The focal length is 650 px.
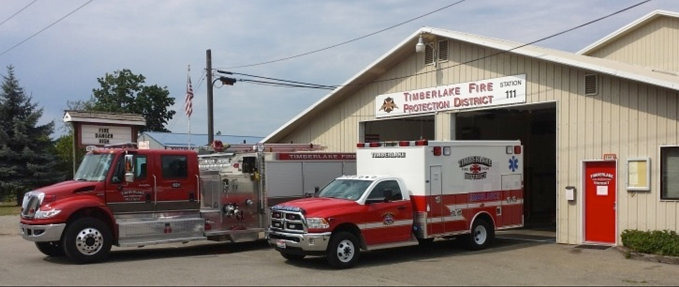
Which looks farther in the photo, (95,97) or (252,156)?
(95,97)

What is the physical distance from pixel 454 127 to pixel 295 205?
7828 mm

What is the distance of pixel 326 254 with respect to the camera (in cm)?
1259

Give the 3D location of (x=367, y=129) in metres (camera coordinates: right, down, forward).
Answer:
(1.03, -0.52, 23.48)

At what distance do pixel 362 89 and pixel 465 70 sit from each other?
4636 millimetres

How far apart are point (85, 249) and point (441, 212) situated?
7.75 metres

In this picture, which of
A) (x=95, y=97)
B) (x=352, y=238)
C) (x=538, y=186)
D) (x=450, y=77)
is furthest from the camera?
(x=95, y=97)

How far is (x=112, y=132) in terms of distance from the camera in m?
24.8

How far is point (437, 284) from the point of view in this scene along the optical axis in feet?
35.2

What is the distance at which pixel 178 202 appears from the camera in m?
15.0

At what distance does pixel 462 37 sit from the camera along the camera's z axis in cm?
1848

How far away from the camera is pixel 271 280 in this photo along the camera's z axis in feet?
36.3

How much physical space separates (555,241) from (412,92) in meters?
6.37

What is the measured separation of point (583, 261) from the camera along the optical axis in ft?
44.9

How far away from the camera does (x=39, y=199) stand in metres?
13.5

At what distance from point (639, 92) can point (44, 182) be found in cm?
3363

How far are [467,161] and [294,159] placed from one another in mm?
4530

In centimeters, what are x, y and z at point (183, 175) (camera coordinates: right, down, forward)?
(-365, 75, 1520)

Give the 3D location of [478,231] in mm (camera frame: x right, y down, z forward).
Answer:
(3417, 2156, 15859)

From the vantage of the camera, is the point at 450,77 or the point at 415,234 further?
the point at 450,77

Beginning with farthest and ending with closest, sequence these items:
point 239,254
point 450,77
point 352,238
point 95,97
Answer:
point 95,97
point 450,77
point 239,254
point 352,238

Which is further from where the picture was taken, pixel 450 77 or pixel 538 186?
pixel 538 186

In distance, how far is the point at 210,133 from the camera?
26.5 m
